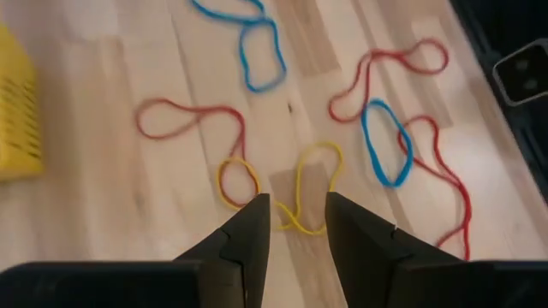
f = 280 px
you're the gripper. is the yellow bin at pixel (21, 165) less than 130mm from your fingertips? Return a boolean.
False
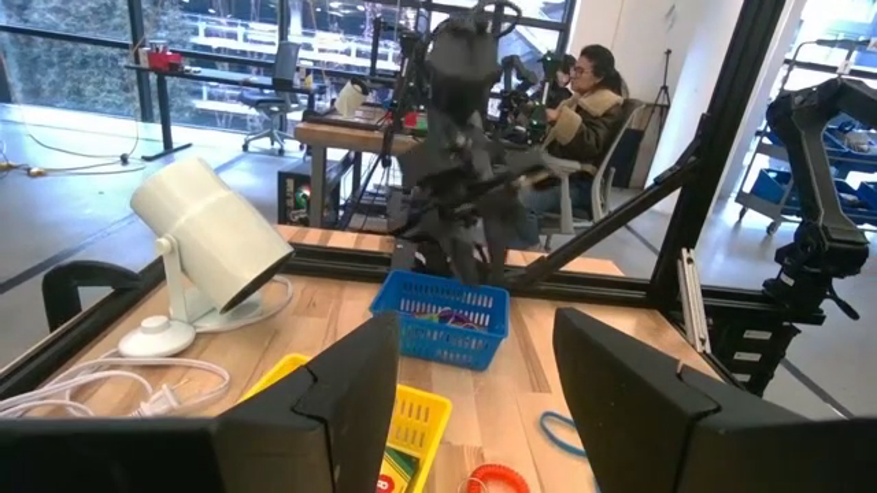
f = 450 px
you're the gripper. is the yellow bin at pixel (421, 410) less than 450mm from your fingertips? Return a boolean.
True
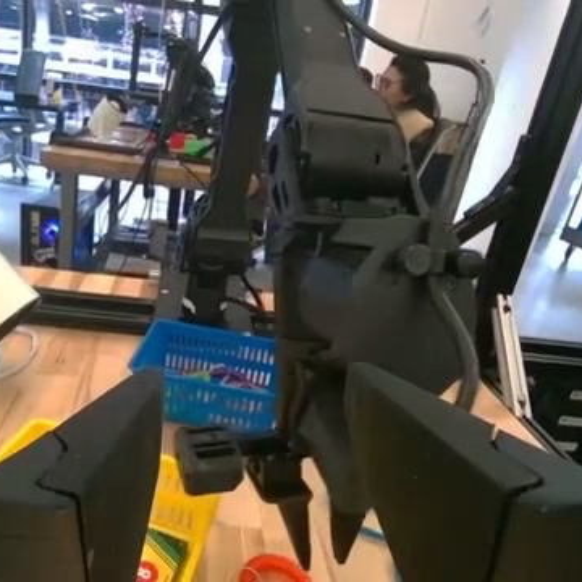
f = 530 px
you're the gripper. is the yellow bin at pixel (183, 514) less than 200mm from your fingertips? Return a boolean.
False
